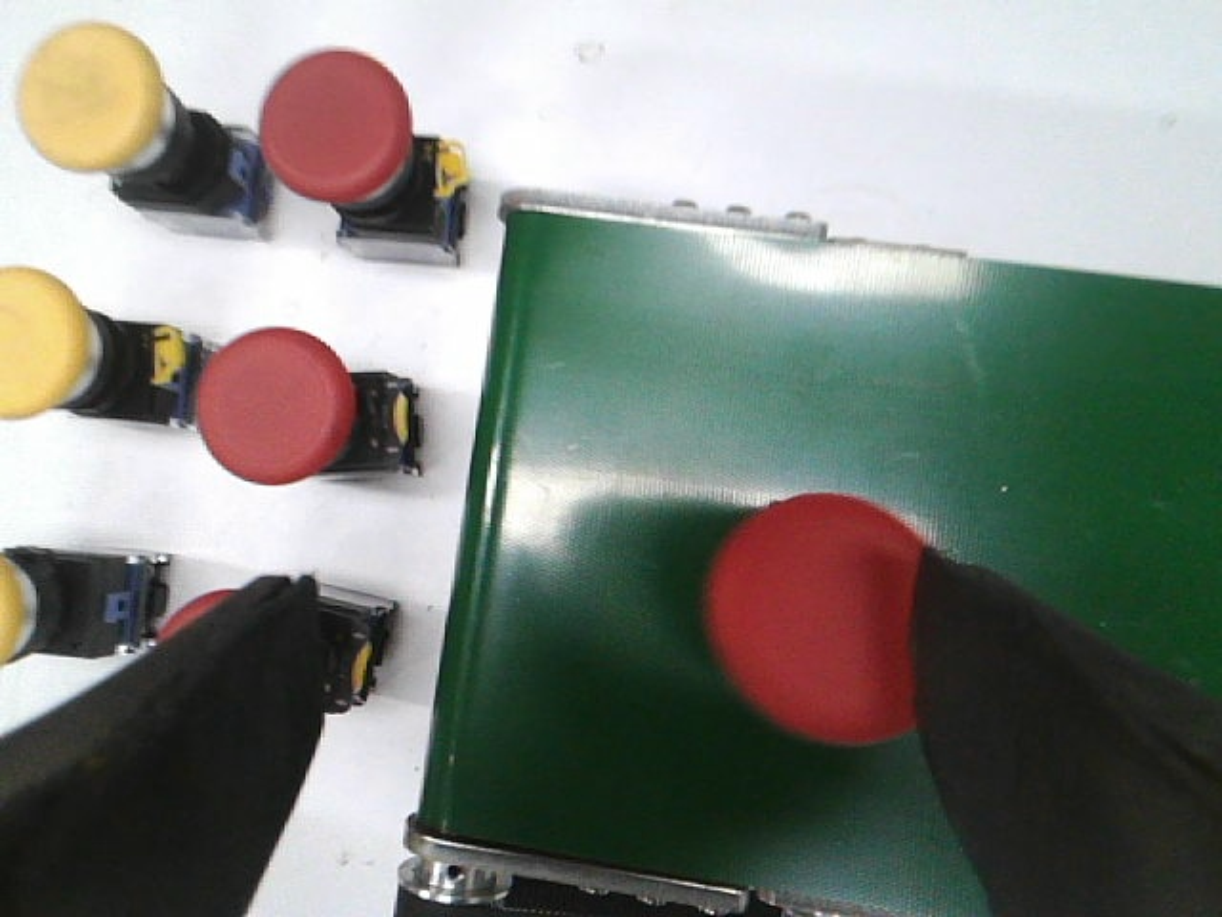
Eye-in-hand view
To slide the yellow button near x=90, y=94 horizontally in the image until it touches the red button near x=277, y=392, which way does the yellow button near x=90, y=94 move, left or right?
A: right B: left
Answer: A: right
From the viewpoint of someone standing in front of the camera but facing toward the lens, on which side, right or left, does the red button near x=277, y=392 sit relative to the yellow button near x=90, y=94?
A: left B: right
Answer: A: left
